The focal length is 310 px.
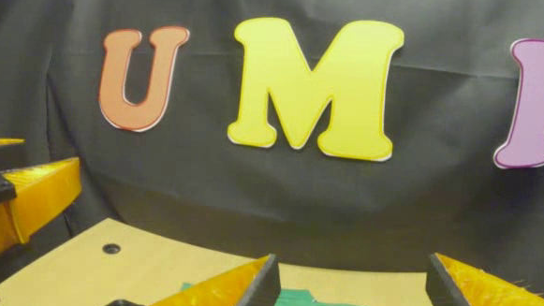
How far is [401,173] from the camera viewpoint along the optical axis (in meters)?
0.547

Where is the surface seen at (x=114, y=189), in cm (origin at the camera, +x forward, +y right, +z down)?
(79.8, -47.4, 12.6)

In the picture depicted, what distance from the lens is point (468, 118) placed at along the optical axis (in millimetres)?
482

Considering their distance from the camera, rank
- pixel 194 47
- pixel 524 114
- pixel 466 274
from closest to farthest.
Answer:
pixel 466 274
pixel 524 114
pixel 194 47

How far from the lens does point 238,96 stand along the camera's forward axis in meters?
0.644

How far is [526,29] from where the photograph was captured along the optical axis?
0.414 m

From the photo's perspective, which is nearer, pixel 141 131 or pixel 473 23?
pixel 473 23

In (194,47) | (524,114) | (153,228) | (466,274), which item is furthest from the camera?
(153,228)

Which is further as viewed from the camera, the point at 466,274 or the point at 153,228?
the point at 153,228

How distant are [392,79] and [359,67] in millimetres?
72

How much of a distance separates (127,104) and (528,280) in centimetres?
115.4

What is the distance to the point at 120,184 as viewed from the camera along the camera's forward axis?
781 millimetres

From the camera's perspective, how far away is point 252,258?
749 mm

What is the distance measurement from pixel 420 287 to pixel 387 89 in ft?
1.739

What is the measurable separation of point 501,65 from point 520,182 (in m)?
0.291

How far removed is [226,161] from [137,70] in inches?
14.44

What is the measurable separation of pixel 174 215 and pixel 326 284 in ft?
1.394

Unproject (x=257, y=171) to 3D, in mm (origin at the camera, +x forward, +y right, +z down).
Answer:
(648, -33, 46)

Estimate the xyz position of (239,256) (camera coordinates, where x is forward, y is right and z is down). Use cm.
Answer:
(75.0, -10.0, 30.6)

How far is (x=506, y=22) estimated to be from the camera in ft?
1.419

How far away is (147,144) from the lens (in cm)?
72.3

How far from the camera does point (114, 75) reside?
73.6cm
